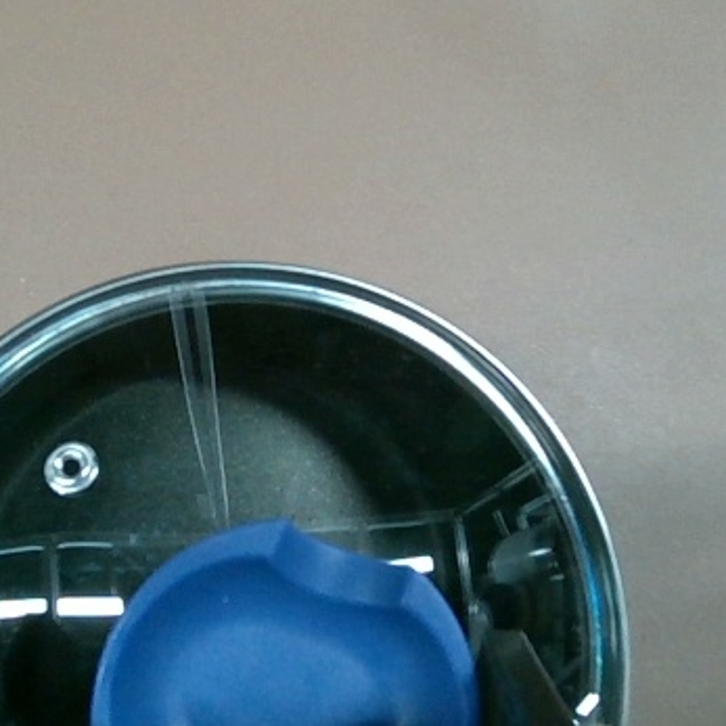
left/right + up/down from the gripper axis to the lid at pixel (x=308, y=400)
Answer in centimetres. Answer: It's 1.5 centimetres to the right and 4.6 centimetres up.
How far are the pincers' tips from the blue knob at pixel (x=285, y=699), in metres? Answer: It measures 0.040 metres.
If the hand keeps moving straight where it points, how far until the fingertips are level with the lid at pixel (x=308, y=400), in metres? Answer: 0.083 metres or so.
